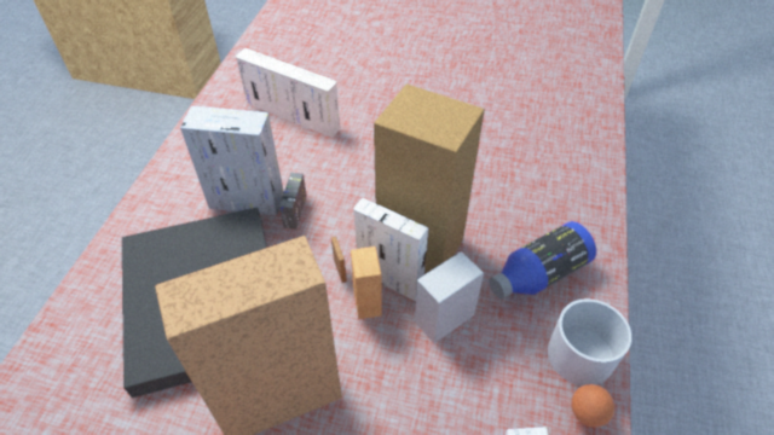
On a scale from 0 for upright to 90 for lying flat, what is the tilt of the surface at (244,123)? ~90 degrees
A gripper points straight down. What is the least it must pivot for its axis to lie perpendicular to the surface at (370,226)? ~90 degrees
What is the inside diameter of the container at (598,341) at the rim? ~0.074 m
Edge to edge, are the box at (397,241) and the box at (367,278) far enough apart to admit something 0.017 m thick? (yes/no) No
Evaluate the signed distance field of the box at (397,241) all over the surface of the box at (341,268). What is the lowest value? ~0.019 m
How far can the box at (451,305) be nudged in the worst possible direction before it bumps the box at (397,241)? ~0.023 m
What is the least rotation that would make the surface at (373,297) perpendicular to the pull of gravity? ~90 degrees
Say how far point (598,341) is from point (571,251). ~0.114 m
